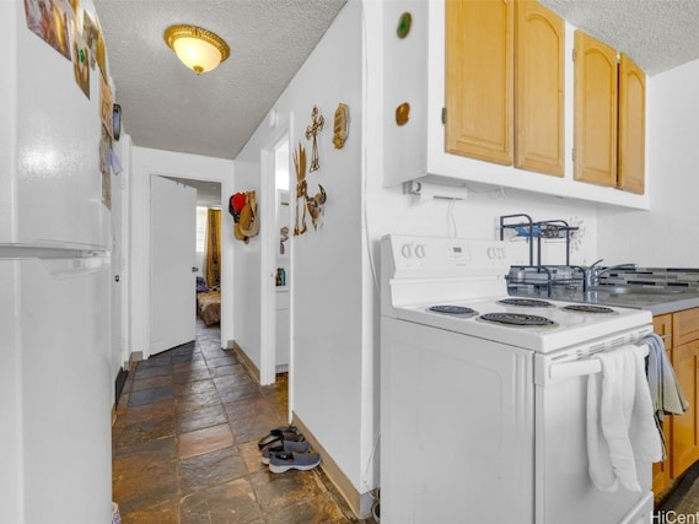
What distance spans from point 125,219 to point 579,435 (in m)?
3.89

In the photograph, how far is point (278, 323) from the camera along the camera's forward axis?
314cm

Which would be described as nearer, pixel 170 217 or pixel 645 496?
pixel 645 496

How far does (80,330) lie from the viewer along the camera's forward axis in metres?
0.77

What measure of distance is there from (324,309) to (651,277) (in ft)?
7.08

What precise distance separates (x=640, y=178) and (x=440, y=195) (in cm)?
155

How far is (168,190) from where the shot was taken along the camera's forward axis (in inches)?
154

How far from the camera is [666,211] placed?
210cm

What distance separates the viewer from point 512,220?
194cm

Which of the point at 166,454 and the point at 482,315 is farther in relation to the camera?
the point at 166,454

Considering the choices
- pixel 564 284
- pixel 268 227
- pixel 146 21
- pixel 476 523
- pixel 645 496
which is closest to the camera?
pixel 476 523

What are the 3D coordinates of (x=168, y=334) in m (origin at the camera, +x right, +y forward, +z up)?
(-2.07, 3.92, -0.83)

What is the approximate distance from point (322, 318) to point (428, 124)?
1.08 meters

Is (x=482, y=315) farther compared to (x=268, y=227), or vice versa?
(x=268, y=227)

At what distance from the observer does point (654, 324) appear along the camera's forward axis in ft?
4.34

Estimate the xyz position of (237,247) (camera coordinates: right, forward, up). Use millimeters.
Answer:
(-1246, 3802, 165)

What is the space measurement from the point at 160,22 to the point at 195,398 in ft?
8.03

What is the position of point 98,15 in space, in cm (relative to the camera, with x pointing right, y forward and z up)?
(-121, 166, 120)

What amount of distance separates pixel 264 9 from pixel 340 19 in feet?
1.18

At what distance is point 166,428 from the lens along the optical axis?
2.18m

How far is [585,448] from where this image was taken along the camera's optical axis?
91cm

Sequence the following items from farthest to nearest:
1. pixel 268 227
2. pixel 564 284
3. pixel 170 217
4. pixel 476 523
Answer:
pixel 170 217 > pixel 268 227 > pixel 564 284 > pixel 476 523

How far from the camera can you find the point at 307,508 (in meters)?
1.50
